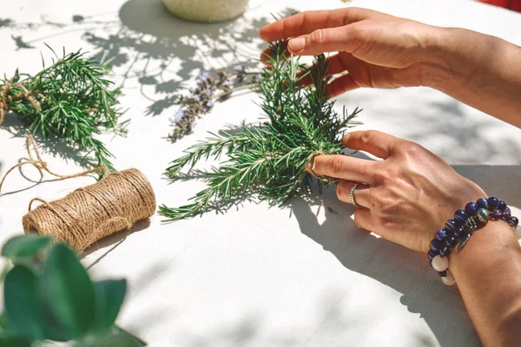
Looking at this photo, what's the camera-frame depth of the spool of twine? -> 63.9 centimetres
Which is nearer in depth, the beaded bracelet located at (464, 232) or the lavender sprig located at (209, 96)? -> the beaded bracelet
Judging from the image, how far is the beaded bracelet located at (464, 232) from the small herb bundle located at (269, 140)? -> 19.4 centimetres
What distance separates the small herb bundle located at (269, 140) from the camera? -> 69.4 centimetres
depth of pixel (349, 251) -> 65.9 centimetres
